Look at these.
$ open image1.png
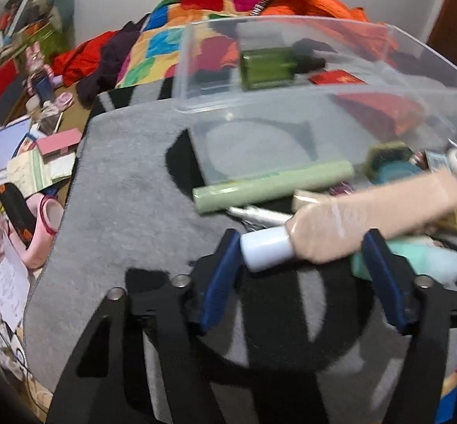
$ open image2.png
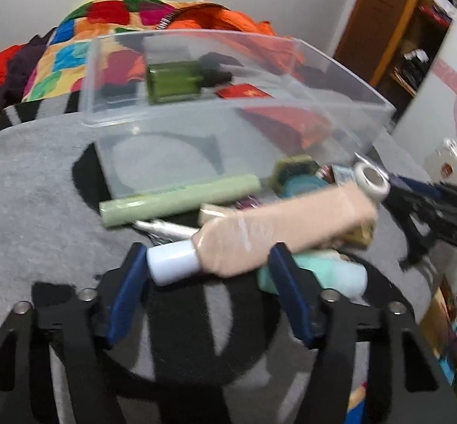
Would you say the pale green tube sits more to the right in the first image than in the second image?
yes
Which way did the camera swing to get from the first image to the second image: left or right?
right
